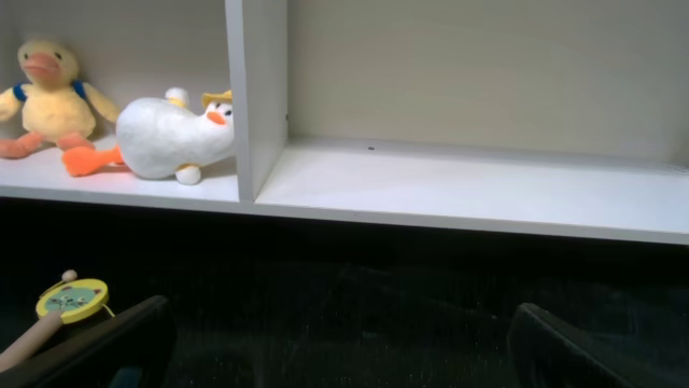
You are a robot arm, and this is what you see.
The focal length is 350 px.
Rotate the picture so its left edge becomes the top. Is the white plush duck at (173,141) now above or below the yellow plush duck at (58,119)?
below

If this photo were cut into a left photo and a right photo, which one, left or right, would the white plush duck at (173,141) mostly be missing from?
right

